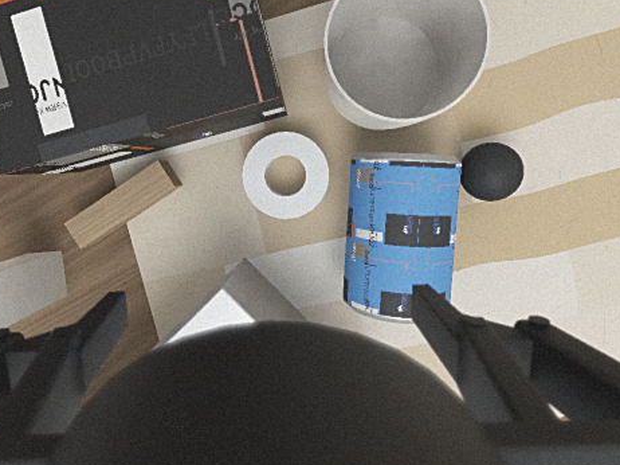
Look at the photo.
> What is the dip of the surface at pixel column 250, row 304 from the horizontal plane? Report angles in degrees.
90°.
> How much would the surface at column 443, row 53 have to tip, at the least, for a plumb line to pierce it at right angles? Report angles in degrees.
87°.
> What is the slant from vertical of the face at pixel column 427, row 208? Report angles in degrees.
75°.
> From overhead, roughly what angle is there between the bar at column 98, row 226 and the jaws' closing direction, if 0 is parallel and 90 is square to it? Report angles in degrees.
32°.
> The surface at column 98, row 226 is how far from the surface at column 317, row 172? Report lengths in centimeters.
17.7 cm.
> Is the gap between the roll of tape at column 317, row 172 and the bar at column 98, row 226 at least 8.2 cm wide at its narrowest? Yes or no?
No.
